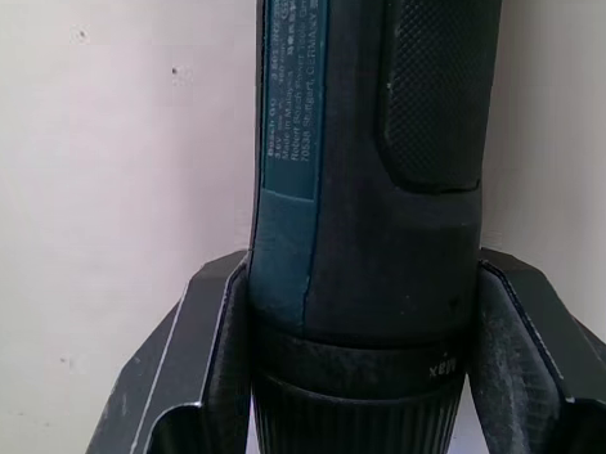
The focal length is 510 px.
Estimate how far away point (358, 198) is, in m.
0.069
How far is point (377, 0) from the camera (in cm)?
6.3
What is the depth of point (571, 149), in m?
0.092
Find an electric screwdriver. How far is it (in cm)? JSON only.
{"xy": [377, 30], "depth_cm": 6.4}
